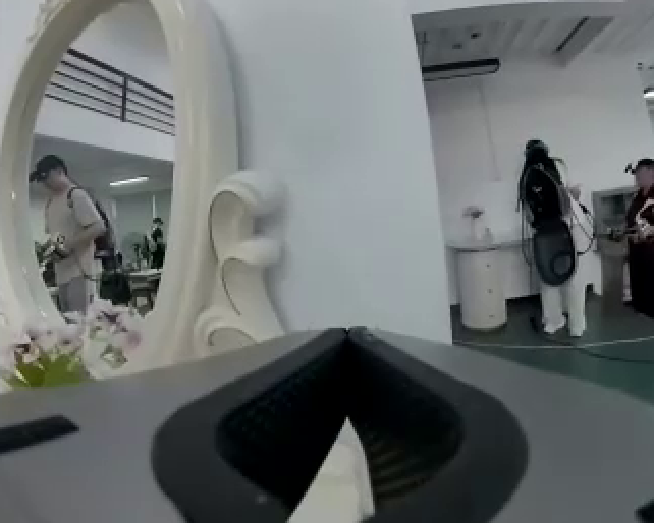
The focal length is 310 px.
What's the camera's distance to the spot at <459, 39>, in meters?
2.09m
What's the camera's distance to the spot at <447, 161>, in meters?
2.76m
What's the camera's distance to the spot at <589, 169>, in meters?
2.44m
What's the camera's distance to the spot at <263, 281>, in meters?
0.31m
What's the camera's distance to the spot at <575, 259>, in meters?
2.07m
